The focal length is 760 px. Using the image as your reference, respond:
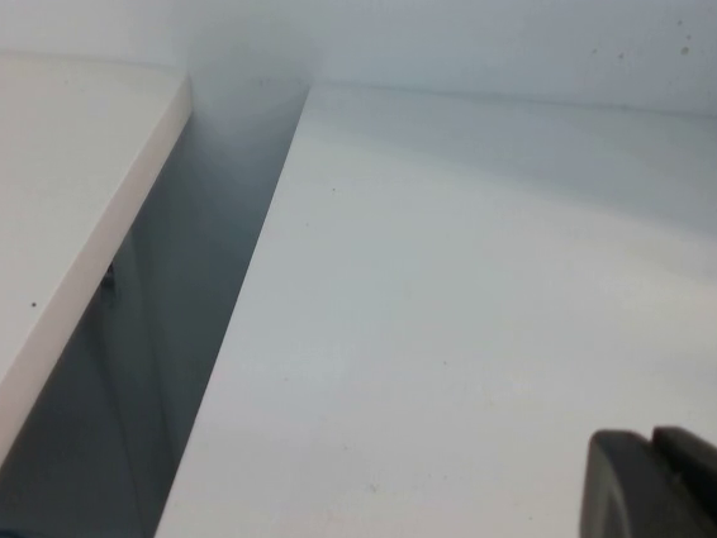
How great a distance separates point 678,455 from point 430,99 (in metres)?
0.500

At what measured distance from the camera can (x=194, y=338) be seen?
790 mm

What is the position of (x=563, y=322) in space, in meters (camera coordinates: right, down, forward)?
(0.100, 0.026, 0.377)

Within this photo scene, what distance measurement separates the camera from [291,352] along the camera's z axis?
353 mm

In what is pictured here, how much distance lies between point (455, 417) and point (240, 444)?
9.1cm

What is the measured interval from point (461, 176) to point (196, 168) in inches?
10.73

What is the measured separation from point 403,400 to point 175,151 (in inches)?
15.75

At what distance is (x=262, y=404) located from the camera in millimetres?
327

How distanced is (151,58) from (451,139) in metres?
0.250

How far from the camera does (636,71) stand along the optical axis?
581mm

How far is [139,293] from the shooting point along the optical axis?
734 mm

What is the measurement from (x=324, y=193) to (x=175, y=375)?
1.420ft

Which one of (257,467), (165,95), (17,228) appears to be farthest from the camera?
(165,95)

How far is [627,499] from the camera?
90 millimetres

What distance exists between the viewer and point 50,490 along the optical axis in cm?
89.2

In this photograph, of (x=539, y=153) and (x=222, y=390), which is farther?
(x=539, y=153)

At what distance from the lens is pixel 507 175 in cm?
49.1

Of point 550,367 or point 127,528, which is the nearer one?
point 550,367

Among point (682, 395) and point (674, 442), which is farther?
point (682, 395)

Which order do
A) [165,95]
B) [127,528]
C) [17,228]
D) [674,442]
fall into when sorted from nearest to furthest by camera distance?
[674,442], [17,228], [165,95], [127,528]

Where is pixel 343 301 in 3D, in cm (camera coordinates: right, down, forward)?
(-0.7, 1.7, 38.3)

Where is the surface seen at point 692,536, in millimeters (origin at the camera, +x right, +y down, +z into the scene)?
(35, 28, 81)

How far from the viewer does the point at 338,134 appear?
528mm
